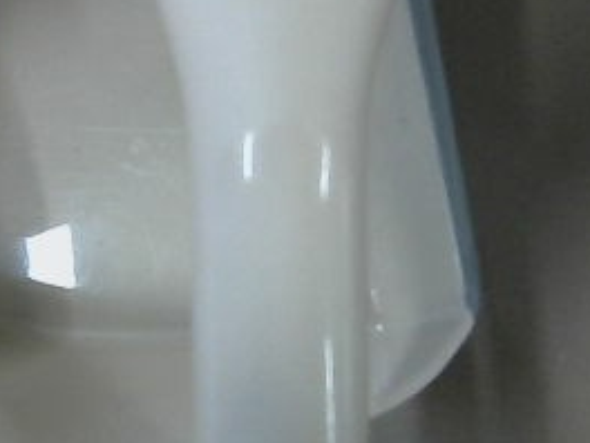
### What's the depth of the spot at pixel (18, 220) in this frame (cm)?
around 21.8cm

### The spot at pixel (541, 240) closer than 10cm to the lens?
no

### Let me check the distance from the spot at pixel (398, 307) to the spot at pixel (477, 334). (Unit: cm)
around 1.7cm

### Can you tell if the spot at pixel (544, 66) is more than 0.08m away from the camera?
yes

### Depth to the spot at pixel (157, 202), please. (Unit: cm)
around 21.4cm

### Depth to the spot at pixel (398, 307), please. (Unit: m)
around 0.216m

